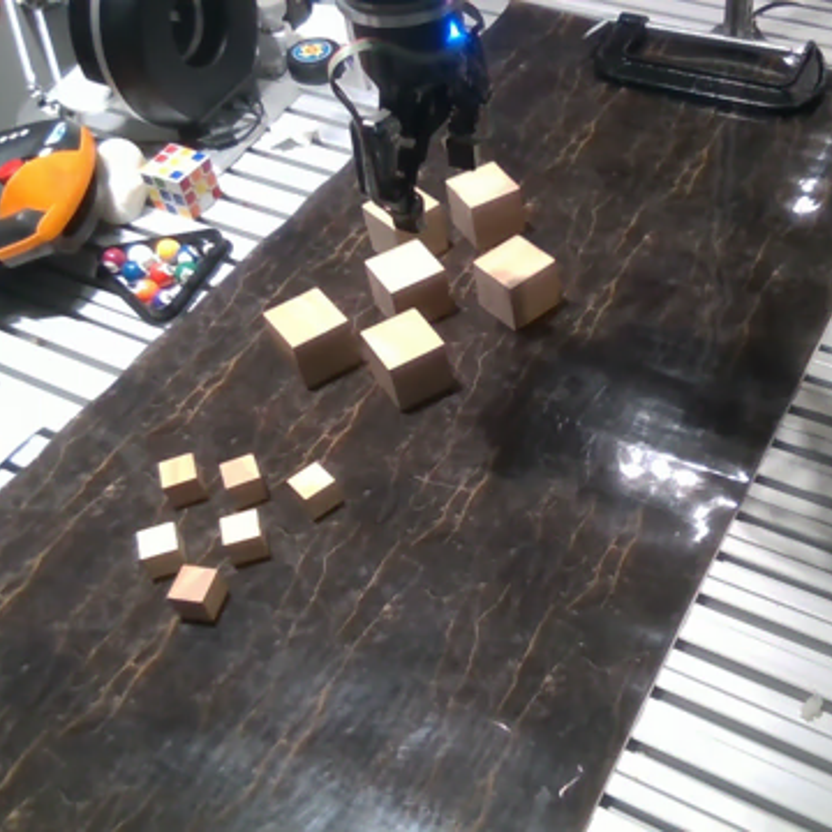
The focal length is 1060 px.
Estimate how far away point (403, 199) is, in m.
0.787
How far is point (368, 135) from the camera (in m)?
0.731
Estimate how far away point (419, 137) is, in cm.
76.2
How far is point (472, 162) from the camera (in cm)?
86.1
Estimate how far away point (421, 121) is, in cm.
76.0
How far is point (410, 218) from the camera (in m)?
0.802
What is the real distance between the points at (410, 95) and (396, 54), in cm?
3.8
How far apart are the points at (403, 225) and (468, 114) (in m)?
0.100
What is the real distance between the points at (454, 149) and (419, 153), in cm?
9.6
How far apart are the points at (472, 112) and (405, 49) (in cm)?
12.3
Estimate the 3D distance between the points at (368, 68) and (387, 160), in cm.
6.4
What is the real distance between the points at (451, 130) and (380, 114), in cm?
11.6
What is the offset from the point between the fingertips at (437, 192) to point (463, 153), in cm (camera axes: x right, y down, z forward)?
1.8, -3.5, 1.7
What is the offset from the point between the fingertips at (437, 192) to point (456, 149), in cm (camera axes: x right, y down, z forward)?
1.3, -3.9, 1.7
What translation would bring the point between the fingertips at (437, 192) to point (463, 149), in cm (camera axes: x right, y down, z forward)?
1.9, -3.8, 1.3
